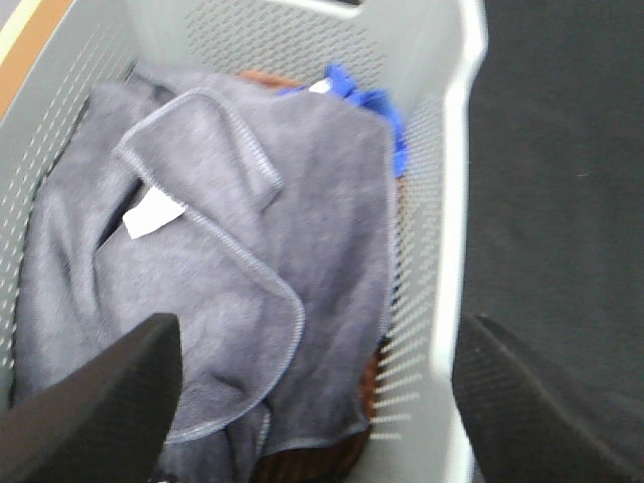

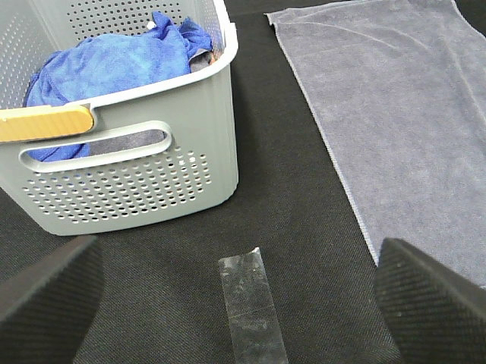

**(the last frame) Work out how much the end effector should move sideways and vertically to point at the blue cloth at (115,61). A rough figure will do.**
14 cm to the left and 3 cm up

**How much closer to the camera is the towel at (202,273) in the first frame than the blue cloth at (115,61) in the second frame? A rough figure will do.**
10 cm

